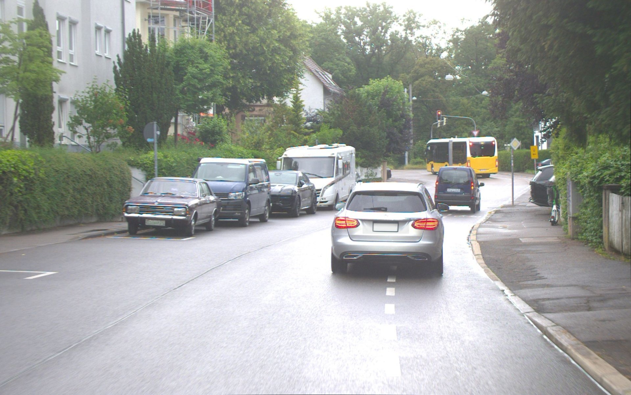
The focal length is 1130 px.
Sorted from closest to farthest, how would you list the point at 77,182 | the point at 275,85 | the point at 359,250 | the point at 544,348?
the point at 544,348 → the point at 359,250 → the point at 77,182 → the point at 275,85

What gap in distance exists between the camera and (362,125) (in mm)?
73246

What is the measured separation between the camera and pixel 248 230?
31.4 metres

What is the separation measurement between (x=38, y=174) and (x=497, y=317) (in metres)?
15.9

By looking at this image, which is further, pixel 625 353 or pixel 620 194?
pixel 620 194

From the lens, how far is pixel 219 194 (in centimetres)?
3009

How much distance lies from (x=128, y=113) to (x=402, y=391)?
25842 mm

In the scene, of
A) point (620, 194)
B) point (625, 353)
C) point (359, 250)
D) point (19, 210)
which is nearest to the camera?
point (625, 353)

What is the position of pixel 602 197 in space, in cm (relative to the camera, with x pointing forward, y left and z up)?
(2246, -577, -9)

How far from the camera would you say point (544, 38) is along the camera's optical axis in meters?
11.1

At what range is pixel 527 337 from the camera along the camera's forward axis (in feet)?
37.0

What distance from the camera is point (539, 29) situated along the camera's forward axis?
1152 cm

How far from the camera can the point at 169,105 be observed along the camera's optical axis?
40.2 meters

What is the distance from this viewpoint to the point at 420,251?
16.5 meters

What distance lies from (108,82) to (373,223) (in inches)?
1058

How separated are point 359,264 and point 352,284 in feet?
1.02

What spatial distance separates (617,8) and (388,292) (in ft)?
23.7

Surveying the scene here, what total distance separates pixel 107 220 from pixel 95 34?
11.3 metres

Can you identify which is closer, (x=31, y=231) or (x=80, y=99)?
(x=31, y=231)

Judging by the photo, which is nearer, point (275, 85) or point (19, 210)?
point (19, 210)

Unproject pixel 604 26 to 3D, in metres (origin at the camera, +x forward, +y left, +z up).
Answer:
(10.87, -2.81, 1.60)

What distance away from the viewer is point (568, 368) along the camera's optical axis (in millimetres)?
9481

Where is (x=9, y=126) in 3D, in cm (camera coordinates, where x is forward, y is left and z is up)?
(3388, 914, 198)
